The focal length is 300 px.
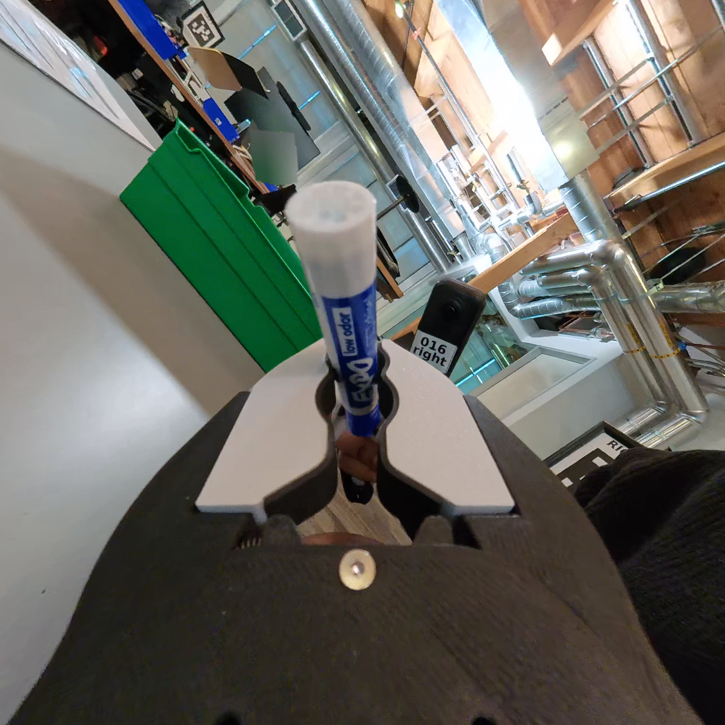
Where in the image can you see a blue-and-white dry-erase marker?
(345, 313)

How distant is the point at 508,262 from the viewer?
2.87 m

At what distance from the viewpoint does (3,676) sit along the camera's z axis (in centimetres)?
8.6

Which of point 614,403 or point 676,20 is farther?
point 614,403

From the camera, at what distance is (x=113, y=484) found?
0.14m

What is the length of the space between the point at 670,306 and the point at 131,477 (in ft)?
10.56

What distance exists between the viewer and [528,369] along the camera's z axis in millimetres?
3818

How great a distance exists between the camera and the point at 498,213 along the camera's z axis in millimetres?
3871

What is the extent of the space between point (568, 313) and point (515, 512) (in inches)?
181.88

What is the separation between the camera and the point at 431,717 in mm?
37

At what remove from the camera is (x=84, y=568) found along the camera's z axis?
11.6cm

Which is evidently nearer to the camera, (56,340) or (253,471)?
(253,471)

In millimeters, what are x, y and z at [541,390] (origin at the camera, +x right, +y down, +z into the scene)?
(1960, 308, 3328)

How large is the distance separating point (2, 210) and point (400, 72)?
214.06 inches

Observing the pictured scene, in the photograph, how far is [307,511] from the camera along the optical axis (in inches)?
2.82

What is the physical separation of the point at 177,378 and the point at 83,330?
0.06m

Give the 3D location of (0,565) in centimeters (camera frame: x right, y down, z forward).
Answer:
(-11.7, 6.6, 9.9)

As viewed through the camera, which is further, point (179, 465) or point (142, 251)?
point (142, 251)
